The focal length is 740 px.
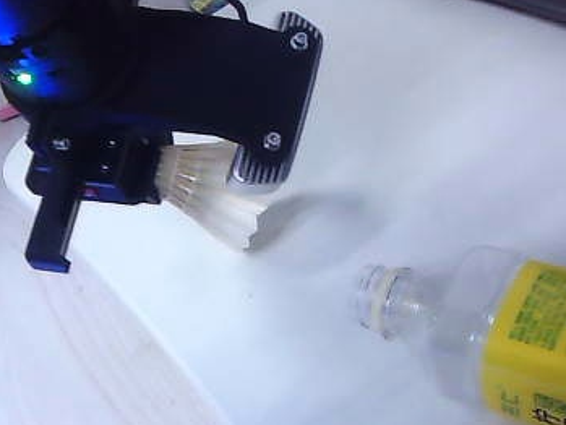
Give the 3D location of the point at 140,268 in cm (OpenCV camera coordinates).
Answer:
(-8.7, 3.4, 44.4)

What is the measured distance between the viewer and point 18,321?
1.697 ft

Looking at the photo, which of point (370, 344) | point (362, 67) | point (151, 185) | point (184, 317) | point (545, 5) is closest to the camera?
point (151, 185)

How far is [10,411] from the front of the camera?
460 millimetres

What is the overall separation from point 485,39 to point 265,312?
0.247 meters

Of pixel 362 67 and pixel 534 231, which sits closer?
pixel 534 231

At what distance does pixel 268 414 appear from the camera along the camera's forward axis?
34.6 centimetres

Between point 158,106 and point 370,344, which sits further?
point 370,344

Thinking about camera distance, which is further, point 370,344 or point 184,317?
point 184,317

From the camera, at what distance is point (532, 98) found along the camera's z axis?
0.458 metres

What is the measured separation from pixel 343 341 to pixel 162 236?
149mm

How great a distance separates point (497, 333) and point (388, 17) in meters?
0.336

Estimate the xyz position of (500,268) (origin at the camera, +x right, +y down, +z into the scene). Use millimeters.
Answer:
(87, 23, 306)

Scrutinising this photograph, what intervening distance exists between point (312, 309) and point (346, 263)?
3.4cm

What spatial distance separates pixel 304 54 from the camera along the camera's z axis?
27.9 cm

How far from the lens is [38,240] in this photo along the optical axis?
28.9cm

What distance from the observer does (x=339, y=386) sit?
0.347 metres

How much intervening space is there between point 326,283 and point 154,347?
0.451 ft

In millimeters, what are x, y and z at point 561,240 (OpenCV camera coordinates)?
(135, 15, 376)

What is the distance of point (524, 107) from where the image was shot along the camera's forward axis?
454mm

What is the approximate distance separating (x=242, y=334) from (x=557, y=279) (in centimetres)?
16.2

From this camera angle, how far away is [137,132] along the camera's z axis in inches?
11.97

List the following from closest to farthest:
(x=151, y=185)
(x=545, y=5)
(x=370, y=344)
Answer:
(x=151, y=185)
(x=370, y=344)
(x=545, y=5)
